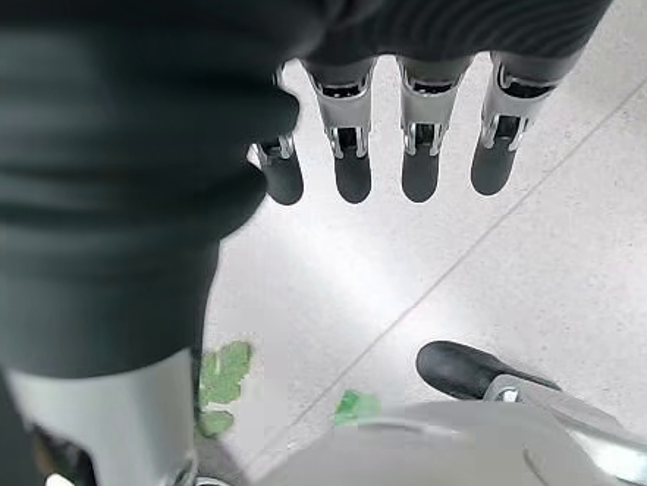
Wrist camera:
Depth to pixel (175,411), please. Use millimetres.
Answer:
It's 72 millimetres away.
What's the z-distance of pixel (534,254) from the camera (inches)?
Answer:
It's roughly 24.9 inches from the lens.
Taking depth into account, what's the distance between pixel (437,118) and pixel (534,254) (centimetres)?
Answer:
Roughly 54.0 centimetres.
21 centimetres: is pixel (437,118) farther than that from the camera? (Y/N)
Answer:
N
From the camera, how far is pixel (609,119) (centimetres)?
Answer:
Around 65.1 centimetres.
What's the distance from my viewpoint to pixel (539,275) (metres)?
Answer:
0.624 metres, roughly.
